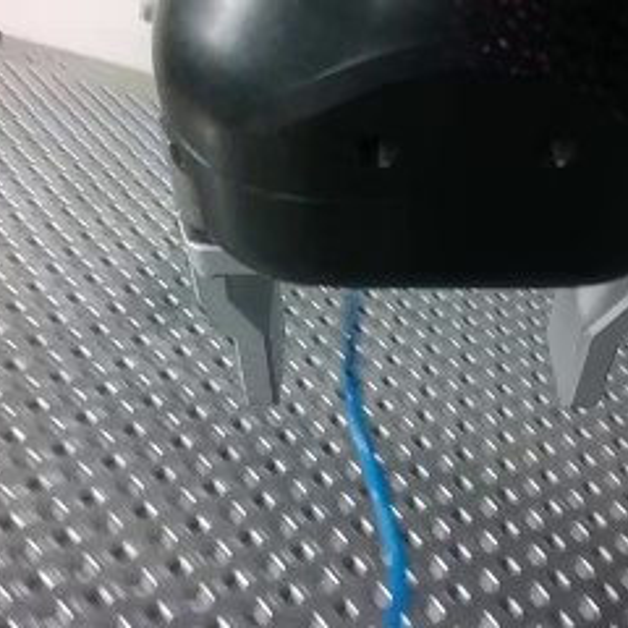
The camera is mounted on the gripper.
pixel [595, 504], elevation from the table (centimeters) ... 0.0
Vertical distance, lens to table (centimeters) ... 22.8
